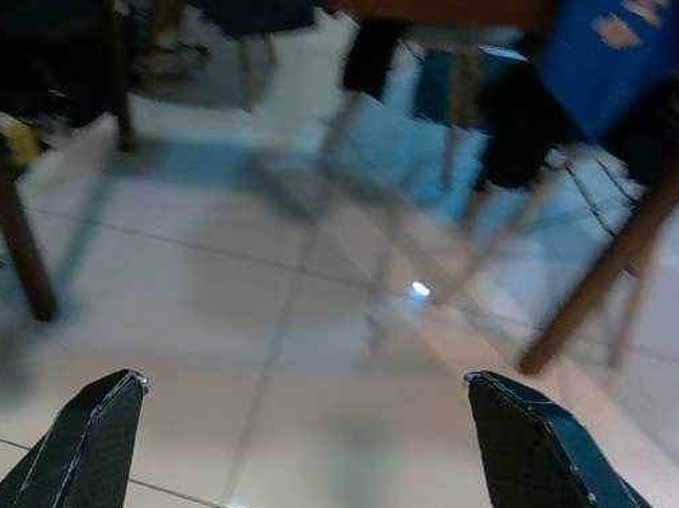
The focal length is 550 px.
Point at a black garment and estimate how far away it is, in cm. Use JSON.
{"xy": [363, 77], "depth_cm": 117.7}
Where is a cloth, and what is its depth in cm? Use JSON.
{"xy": [611, 50], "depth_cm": 54.9}
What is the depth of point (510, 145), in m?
0.853
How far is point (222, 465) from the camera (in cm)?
88.3
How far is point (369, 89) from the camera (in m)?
1.194
